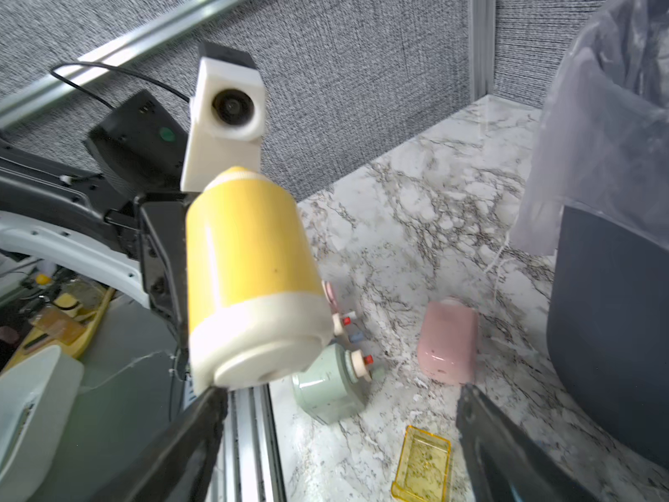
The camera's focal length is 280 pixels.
- If you measured from the camera, would pixel (359, 293) or pixel (509, 473) be closer?
= pixel (509, 473)
- I'm trying to figure out if pixel (248, 50) or pixel (235, 454) is closer to the camera. Which?
= pixel (235, 454)
- Which is closer to where the photo was taken from, pixel (95, 448) or pixel (345, 433)?
= pixel (345, 433)
